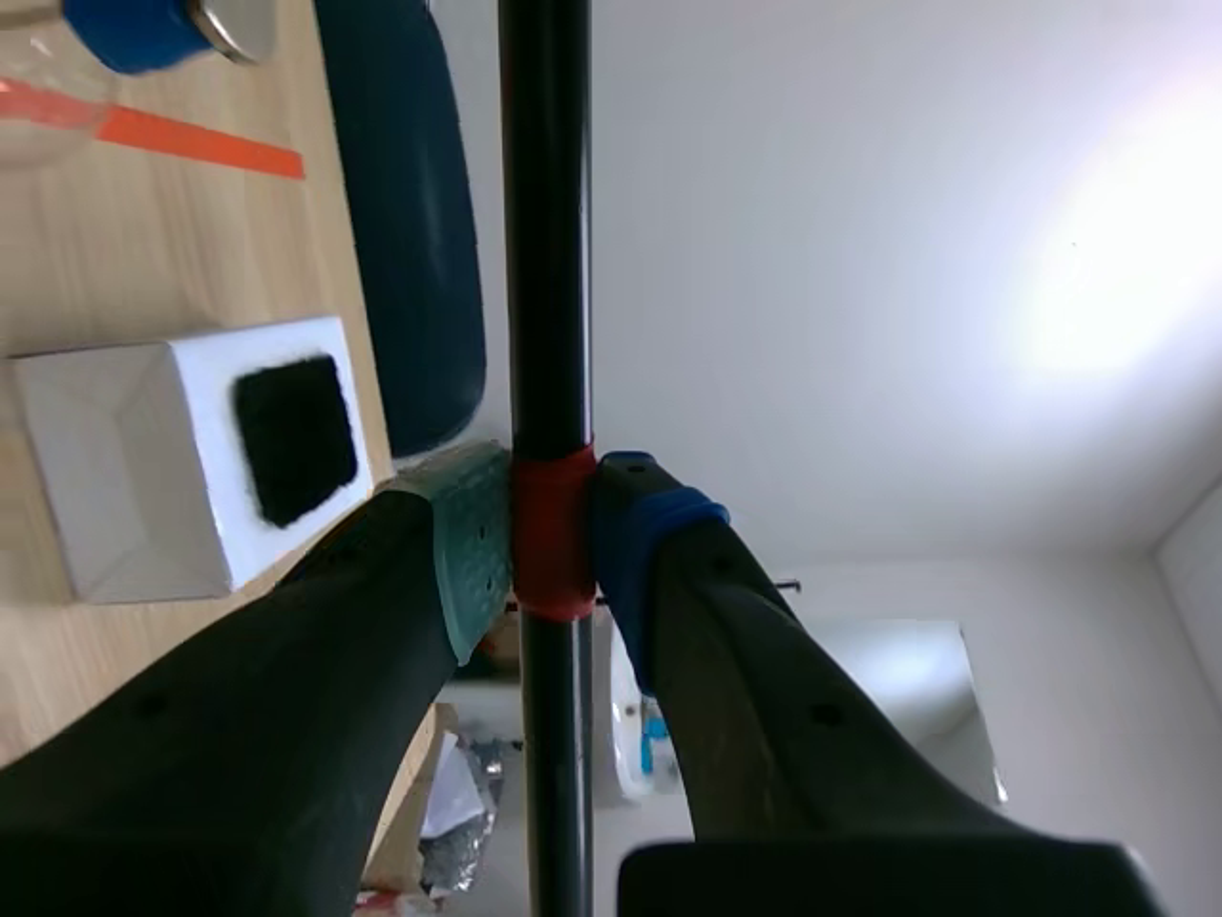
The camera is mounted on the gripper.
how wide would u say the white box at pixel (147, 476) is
about 15.6 cm
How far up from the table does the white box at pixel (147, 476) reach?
about 8.0 cm
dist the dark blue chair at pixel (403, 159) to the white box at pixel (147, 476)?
about 44.4 cm
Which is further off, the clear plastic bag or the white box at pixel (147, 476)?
the clear plastic bag
